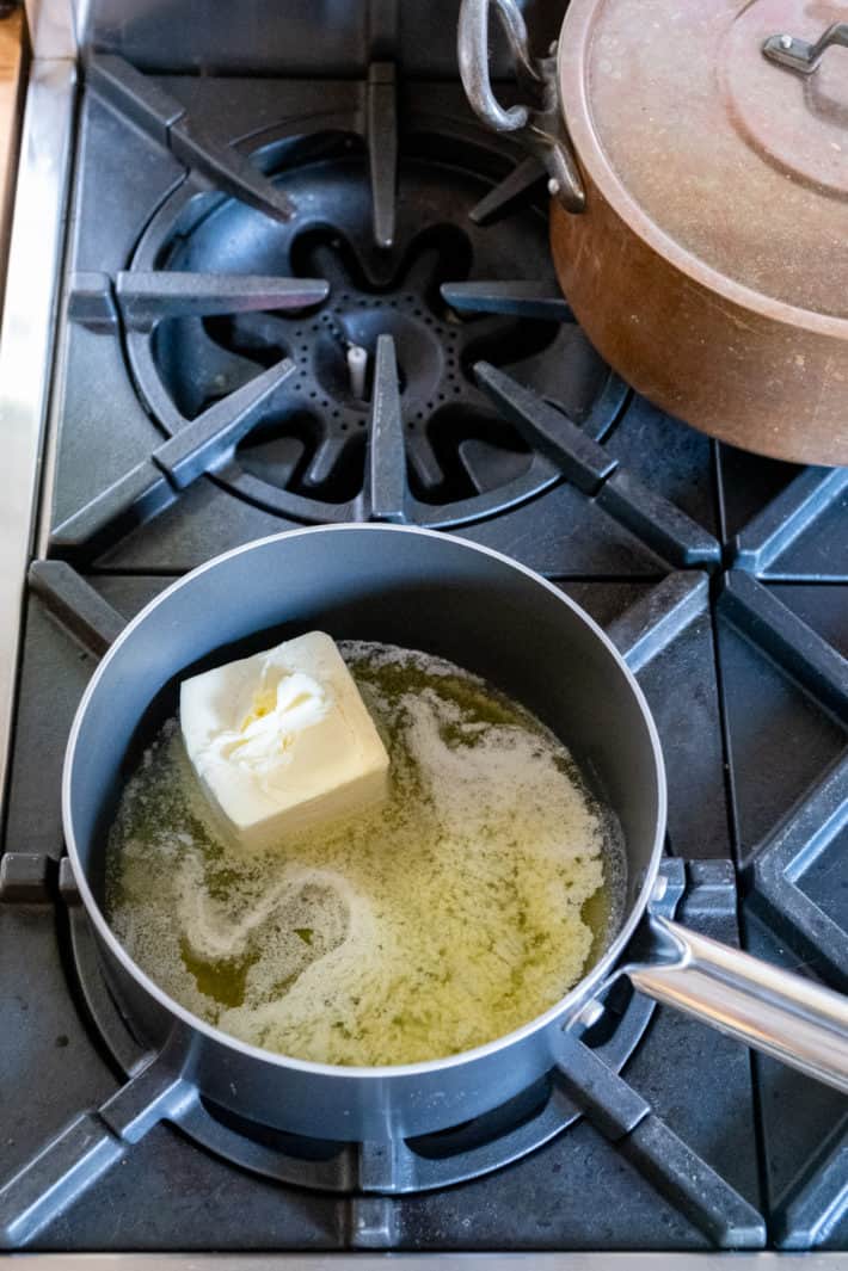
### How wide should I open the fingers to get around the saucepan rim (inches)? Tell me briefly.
Probably around 6.9 inches.

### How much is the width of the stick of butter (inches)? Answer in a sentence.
I'd say 2.7 inches.

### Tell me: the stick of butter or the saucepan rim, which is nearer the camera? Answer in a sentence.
The saucepan rim is closer.

